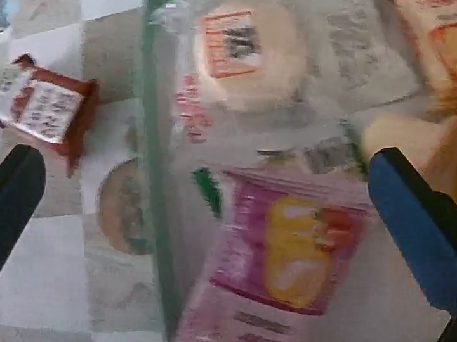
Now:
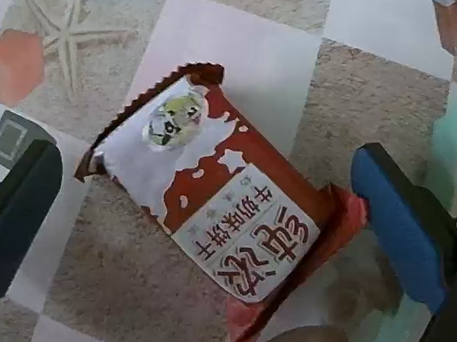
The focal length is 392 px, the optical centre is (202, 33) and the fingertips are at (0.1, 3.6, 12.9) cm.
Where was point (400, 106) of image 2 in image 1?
[135, 29]
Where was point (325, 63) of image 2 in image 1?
[87, 31]
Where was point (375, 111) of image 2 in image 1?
[120, 39]
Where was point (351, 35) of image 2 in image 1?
[96, 12]
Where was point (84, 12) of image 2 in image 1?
out of view
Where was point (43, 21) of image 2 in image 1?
out of view
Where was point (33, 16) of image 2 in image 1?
out of view
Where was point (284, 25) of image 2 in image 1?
[63, 26]
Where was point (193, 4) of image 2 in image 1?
[21, 41]
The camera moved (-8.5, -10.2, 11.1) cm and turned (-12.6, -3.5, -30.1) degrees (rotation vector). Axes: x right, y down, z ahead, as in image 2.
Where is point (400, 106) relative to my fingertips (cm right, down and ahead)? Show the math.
In image 1: (135, 29)
Lens distortion: too large to triangulate
Depth ≈ 13.7 cm
Right of the camera ≈ 7.7 cm
Down from the camera ≈ 2.8 cm
From the fingertips = (right, down, depth) - fingertips = (7.7, 2.8, 13.7) - (0.1, 3.6, 12.9) = (7.6, -0.8, 0.8) cm
Is that point where the fingertips would close? no
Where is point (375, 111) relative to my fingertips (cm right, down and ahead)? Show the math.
In image 1: (120, 39)
Lens distortion: too large to triangulate
Depth ≈ 13.6 cm
Right of the camera ≈ 6.5 cm
Down from the camera ≈ 3.0 cm
From the fingertips = (right, down, depth) - fingertips = (6.5, 3.0, 13.6) - (0.1, 3.6, 12.9) = (6.4, -0.6, 0.7) cm
Is that point where the fingertips would close? no
